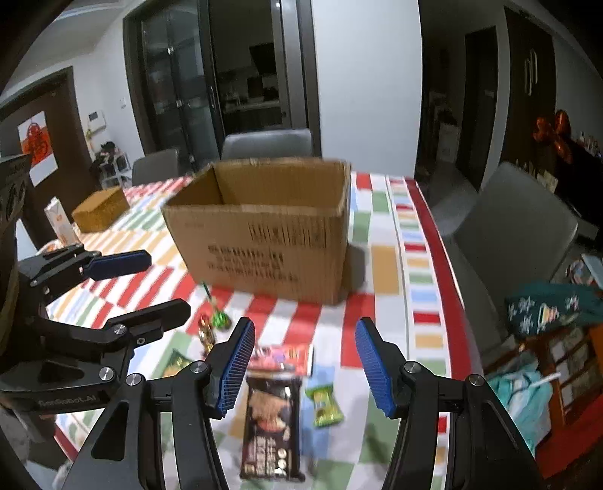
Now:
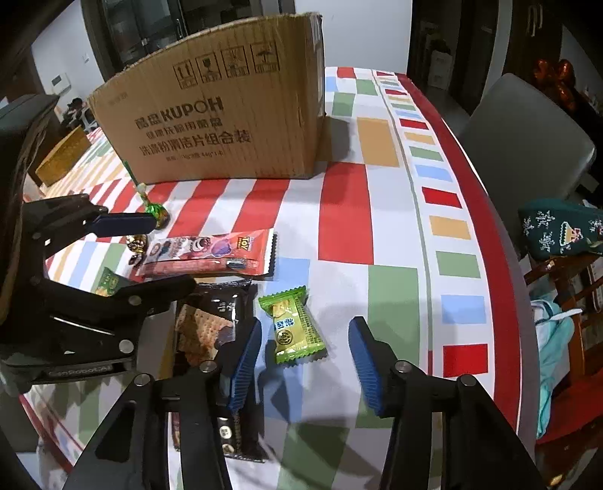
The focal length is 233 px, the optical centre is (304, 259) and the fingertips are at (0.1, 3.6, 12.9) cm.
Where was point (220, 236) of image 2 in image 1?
[276, 348]
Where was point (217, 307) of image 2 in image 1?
[279, 393]
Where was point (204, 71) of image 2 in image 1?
[273, 236]
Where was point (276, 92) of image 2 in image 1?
[322, 260]
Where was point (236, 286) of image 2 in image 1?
[290, 381]
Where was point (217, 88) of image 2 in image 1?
[281, 248]
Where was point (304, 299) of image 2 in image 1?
[332, 391]
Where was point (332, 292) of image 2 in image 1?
[349, 387]
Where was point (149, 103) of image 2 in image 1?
[223, 239]
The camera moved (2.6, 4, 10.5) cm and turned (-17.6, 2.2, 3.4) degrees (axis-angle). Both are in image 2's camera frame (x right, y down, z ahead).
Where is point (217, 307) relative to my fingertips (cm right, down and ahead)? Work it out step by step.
In image 1: (279, 393)
Lens distortion: large, but it mostly cancels out here
With the camera's turn undone = (279, 393) rotated by (17.6, -2.2, -3.4) degrees = (278, 311)
Parallax in x = 278 - 217 = 61 px
Pixels from centre = 278 - 304 = -26 px
Depth = (focal length * move right - pixels from centre * move ahead) / parallax = (233 * 2.6 - (-26) * 10.5) / 61 = (605.8 - (-273)) / 61 = 878.8 / 61 = 14.4 cm
Right of the camera: about -5.7 cm
Down from the camera: about 3.1 cm
Offset = (right, down, depth) - fingertips = (-5.7, 3.1, 14.4) - (0.1, 3.6, 12.9) = (-5.8, -0.5, 1.5) cm
Between the fingers? no
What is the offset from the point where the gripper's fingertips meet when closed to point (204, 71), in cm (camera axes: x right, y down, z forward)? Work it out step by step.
In image 1: (273, 236)
Lens distortion: too large to triangulate
Estimated depth: about 11.2 cm
Right of the camera: about -7.1 cm
Down from the camera: about -13.3 cm
Offset = (right, down, depth) - fingertips = (-7.1, -13.3, 11.2) - (0.1, 3.6, 12.9) = (-7.2, -16.9, -1.7) cm
Between the fingers? no
